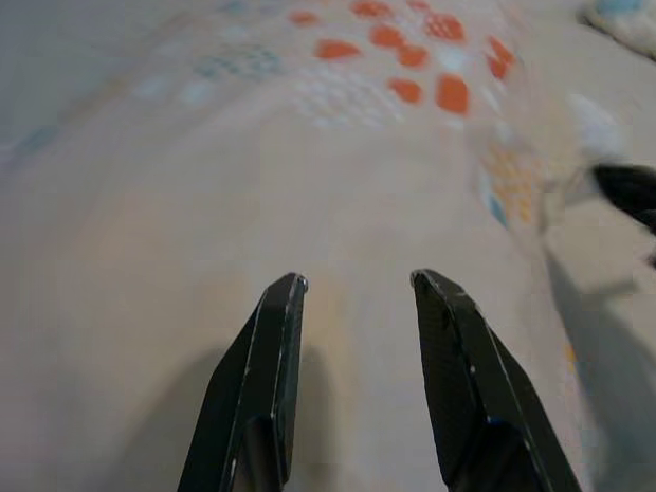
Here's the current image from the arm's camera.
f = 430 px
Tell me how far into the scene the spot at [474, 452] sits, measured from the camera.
approx. 72 millimeters

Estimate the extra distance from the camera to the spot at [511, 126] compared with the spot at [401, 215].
approx. 89 millimeters

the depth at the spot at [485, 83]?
approx. 295 millimeters

